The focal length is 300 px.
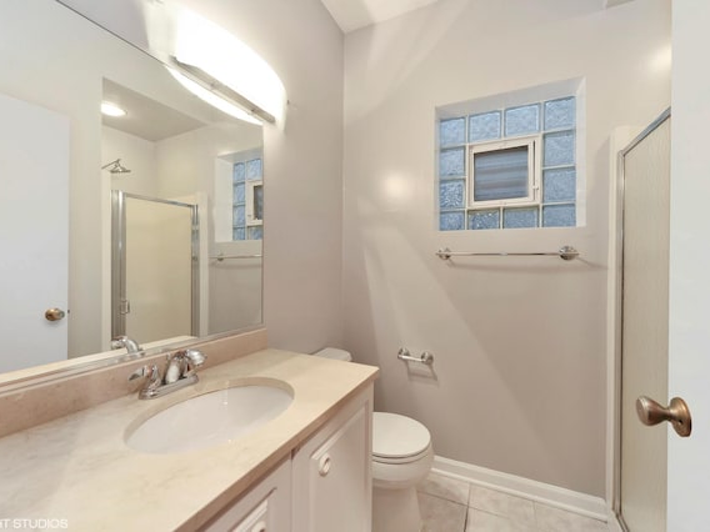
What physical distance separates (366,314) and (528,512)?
50.4 inches

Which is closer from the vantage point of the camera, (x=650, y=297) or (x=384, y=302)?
(x=650, y=297)

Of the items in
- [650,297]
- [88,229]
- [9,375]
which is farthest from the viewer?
[650,297]

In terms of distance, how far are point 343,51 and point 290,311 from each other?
67.9 inches

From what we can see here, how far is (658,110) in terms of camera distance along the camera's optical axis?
1.28 meters

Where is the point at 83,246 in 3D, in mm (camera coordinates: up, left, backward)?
(53, 740, -855)

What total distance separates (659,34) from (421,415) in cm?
218

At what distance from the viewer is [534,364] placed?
59.3 inches

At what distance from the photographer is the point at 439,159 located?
183 centimetres

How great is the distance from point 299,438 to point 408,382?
4.07 ft

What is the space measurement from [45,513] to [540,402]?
1.78m

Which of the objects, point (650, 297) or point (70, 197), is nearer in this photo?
point (70, 197)

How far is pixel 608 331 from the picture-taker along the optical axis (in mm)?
1351

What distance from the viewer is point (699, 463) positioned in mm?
404

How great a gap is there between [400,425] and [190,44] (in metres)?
1.80

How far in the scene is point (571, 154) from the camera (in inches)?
60.4

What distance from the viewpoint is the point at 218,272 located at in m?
1.27

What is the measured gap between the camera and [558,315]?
1.46 m

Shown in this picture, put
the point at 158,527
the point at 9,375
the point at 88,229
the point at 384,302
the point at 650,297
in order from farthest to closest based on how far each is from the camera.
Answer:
the point at 384,302 > the point at 650,297 > the point at 88,229 > the point at 9,375 > the point at 158,527

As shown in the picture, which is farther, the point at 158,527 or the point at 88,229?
the point at 88,229

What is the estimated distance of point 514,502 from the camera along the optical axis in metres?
1.49

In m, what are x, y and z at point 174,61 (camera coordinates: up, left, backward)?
(0.71, 0.62, -1.07)

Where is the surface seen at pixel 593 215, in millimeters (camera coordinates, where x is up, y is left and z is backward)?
(242, -1144, -1392)
